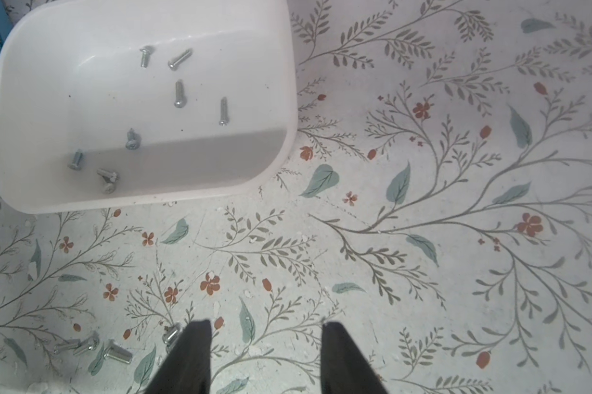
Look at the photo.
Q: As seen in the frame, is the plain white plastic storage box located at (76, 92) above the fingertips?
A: yes
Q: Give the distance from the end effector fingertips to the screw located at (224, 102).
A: around 0.222 m
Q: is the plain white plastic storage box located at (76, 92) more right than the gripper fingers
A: no
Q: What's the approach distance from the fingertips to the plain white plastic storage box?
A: around 0.256 m
